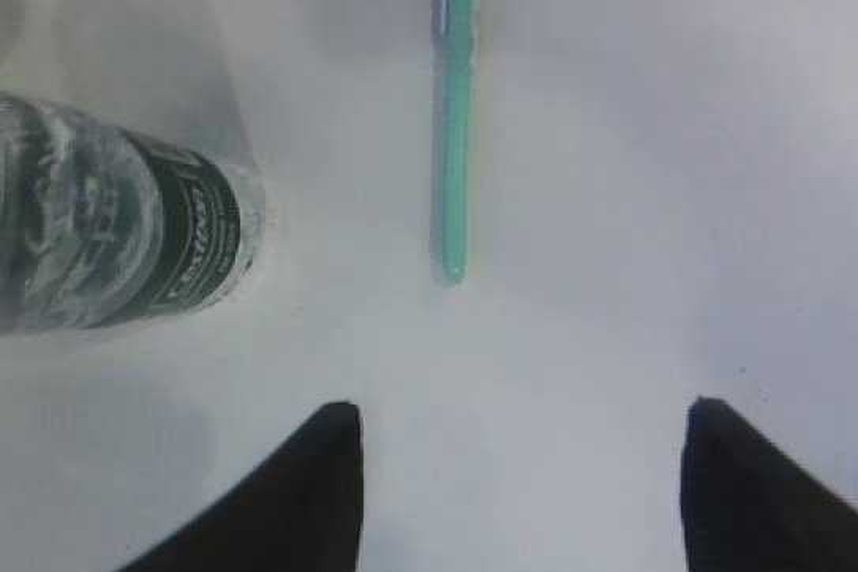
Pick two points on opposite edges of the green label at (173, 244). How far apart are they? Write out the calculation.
Actual size: about 5.2 cm
Endpoints: (166, 313), (185, 151)
Size in pixels = sqrt((185 - 166)^2 + (313 - 151)^2) = 163 px
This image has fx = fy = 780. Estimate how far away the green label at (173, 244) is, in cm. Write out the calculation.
Depth = focal length * actual size / size in pixels = 780 * 5.2 / 163 = 24.9 cm
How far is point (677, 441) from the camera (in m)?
0.29
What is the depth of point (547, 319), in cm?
29.3
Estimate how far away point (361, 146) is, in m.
0.30
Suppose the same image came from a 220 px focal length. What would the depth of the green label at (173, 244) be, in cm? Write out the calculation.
Depth = focal length * actual size / size in pixels = 220 * 5.2 / 163 = 7.0 cm
